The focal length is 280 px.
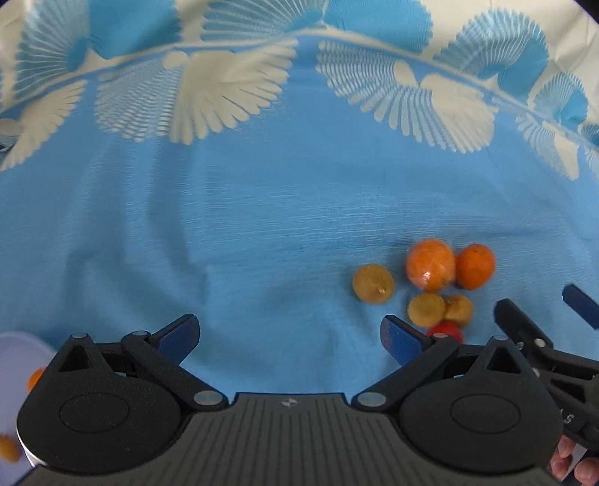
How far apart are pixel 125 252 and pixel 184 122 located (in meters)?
0.124

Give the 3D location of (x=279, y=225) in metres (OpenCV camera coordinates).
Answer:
(-0.009, -0.017, 0.193)

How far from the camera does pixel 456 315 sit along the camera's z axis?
16.1 cm

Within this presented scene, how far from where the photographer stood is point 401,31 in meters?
0.222

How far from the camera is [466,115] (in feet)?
0.870

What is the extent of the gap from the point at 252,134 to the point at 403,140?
13.9 cm

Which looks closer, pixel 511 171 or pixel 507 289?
pixel 507 289

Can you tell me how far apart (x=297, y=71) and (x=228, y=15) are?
0.109 meters

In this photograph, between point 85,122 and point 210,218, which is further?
point 85,122

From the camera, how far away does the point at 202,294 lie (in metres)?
0.171

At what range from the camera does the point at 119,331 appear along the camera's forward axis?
6.03 inches

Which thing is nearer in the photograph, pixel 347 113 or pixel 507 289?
pixel 507 289

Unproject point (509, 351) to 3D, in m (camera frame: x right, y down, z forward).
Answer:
(0.076, 0.035, 0.070)

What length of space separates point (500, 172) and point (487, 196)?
55 millimetres

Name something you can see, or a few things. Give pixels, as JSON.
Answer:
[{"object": "plate", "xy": [18, 355]}]

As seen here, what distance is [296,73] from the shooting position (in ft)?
0.819

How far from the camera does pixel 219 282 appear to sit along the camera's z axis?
17.5 cm

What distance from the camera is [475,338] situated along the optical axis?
172 mm
